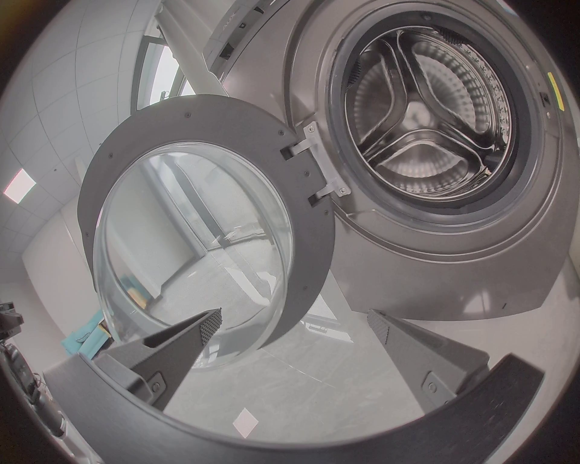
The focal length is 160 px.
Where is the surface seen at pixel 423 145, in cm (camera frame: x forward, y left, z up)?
(32.8, -37.9, 24.7)

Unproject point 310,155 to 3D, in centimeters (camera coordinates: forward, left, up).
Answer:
(21.7, -2.9, 11.2)

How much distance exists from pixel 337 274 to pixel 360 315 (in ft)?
0.677

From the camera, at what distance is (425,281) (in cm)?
25.2

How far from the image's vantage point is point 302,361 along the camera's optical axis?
1.366 ft

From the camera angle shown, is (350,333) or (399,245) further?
(350,333)

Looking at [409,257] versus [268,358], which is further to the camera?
[268,358]

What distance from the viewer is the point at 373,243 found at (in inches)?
11.10

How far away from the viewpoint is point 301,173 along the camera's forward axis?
217mm

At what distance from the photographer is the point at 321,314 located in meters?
0.549

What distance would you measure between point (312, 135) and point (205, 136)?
161 mm

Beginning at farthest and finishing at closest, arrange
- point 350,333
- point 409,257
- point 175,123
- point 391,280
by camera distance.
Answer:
point 350,333 → point 391,280 → point 409,257 → point 175,123

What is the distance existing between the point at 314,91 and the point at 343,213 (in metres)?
0.212

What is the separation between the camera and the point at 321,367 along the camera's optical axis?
36.9 centimetres

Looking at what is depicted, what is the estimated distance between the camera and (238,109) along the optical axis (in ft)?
0.580

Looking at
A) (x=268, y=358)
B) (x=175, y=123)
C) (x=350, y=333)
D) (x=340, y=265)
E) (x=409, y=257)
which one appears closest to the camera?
(x=175, y=123)

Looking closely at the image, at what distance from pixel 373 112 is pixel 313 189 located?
36.7 centimetres

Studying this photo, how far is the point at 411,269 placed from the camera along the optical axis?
25.8cm

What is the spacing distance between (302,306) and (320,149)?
0.268m

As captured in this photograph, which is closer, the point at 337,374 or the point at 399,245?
the point at 399,245

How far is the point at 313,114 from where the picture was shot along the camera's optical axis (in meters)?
0.210

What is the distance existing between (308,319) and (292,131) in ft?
1.987

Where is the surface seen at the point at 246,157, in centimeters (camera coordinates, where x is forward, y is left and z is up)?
(19.4, 5.8, 10.0)
